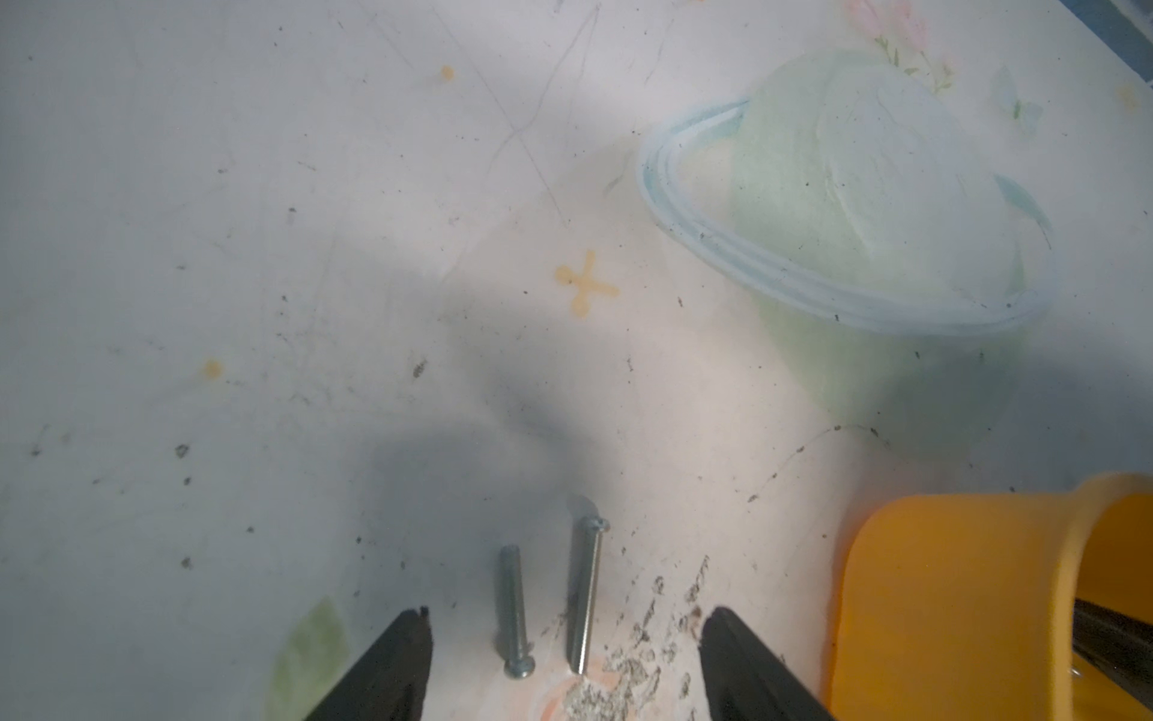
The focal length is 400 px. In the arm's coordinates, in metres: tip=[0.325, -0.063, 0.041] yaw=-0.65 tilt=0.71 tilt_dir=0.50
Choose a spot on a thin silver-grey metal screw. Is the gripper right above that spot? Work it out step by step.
Thin silver-grey metal screw: pixel (518, 662)
Where the gripper would land: (531, 578)
Error right in the image ≈ -0.004 m
Error up in the image ≈ -0.022 m
Image right, in the arm's axes = (cos(yaw), sin(yaw)) = (cos(-0.65), sin(-0.65)) = (0.796, -0.605)
Image up, in the arm's axes = (-sin(yaw), cos(yaw)) = (0.605, 0.796)
Move = error right × image right + error up × image up = -0.004 × (0.796, -0.605) + (-0.022) × (0.605, 0.796) = (-0.016, -0.015) m
Target = tip + move = (0.325, -0.063) + (-0.016, -0.015) = (0.309, -0.078) m
Distance to move = √((-0.016)² + (-0.015)²) = 0.022 m
Lined up (within 0.02 m)? 0.022 ≥ 0.02, so no
